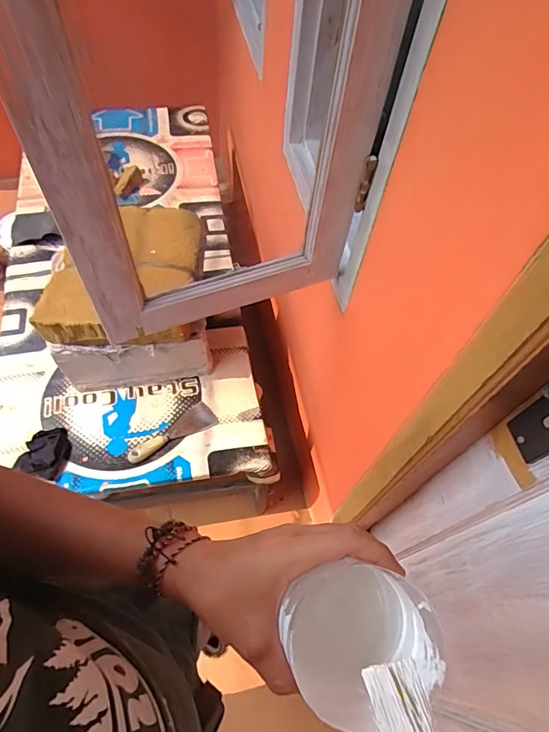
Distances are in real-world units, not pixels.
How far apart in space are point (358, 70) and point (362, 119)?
5.4 cm

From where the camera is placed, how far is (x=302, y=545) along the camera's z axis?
11.00 inches

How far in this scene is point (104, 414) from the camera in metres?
1.000

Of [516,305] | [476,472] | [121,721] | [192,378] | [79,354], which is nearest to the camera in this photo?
[121,721]

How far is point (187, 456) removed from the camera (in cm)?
94.3

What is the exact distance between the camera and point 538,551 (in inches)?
19.60

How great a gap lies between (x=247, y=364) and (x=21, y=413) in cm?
53.0

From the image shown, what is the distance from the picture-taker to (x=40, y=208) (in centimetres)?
134.2

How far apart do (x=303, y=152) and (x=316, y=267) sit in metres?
0.405

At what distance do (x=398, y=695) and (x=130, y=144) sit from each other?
1.645 m

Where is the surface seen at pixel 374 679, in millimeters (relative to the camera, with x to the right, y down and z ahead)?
(47, 148, 202)

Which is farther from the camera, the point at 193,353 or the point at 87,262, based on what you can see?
the point at 193,353

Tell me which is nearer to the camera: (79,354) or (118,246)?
(118,246)

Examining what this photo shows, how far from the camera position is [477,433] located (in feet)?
1.804

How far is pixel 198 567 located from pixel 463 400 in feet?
1.070

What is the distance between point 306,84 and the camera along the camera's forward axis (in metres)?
0.943

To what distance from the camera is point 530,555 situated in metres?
0.513

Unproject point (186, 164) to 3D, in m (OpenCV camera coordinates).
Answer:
(-0.280, -0.633, 1.469)

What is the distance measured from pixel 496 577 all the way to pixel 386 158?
0.571 metres

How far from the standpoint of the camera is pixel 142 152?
147.8cm

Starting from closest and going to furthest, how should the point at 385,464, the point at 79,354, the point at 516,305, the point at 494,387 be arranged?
the point at 516,305, the point at 494,387, the point at 385,464, the point at 79,354

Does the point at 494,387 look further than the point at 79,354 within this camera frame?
No

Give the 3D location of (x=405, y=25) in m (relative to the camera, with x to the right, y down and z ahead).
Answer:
(0.139, -0.359, 0.505)
